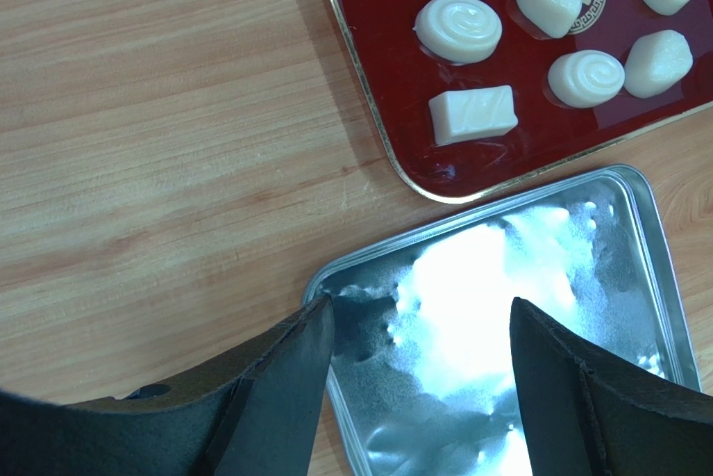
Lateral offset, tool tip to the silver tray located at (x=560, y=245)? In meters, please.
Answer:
Right by 0.070 meters
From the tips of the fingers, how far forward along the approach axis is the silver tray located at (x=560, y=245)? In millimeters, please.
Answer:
70 millimeters
